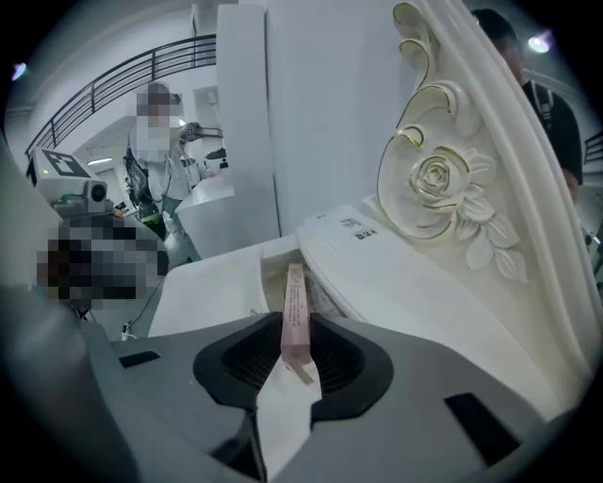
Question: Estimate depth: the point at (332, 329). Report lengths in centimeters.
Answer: 7.6

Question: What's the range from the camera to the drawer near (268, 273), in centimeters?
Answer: 20.2

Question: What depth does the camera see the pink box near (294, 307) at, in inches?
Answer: 4.5

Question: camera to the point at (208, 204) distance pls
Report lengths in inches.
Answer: 28.2

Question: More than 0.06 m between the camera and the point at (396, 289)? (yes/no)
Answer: yes

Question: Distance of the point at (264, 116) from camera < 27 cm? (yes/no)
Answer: no

